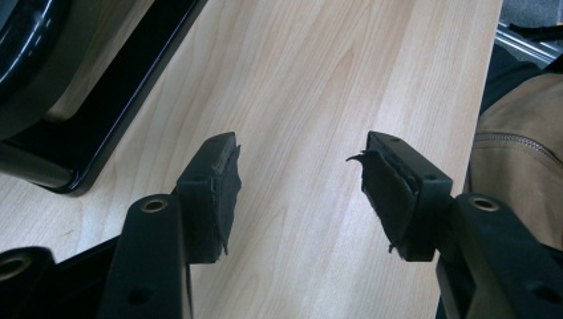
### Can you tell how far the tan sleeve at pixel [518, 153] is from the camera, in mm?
252 mm

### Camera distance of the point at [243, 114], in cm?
21.6 cm

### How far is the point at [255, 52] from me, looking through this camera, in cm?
22.9 cm

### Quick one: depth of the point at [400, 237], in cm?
8.5 cm

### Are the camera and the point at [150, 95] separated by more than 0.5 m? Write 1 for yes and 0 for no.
0

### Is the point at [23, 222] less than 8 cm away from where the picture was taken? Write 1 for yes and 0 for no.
0

